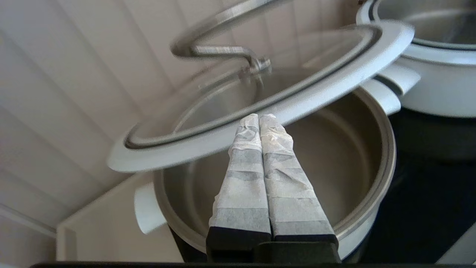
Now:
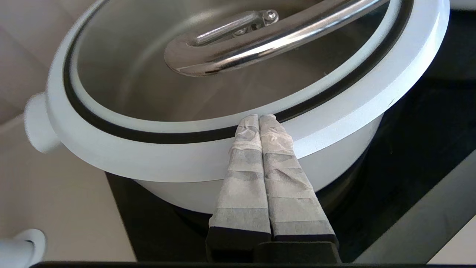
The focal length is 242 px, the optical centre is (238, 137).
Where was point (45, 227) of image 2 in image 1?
out of view
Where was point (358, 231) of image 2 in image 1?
out of view
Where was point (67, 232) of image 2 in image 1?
out of view
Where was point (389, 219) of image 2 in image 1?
out of view
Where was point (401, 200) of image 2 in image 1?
out of view
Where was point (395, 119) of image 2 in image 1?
[390, 206]
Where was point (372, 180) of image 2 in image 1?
[375, 256]
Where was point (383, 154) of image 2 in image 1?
[383, 235]
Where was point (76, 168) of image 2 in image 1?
[153, 238]
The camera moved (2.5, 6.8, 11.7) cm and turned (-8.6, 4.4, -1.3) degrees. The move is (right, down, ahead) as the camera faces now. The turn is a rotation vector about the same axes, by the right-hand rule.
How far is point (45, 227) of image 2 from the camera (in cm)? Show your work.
Match in image 1: out of view, so can't triangulate
Estimated depth ~ 26.6 cm
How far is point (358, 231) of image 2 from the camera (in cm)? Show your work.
Match in image 1: out of view, so can't triangulate
Estimated depth ~ 20.1 cm
